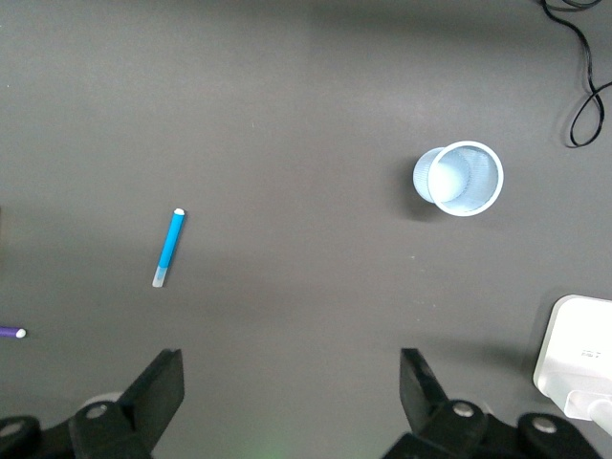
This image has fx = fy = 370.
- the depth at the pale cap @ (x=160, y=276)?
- Roughly 592 mm
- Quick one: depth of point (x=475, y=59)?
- Roughly 507 mm
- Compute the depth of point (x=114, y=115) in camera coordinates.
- Roughly 551 mm
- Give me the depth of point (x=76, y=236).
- Roughly 592 mm
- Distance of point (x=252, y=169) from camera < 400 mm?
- No
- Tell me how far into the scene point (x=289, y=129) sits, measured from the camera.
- Roughly 540 mm
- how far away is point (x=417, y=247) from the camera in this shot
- Roughly 561 mm
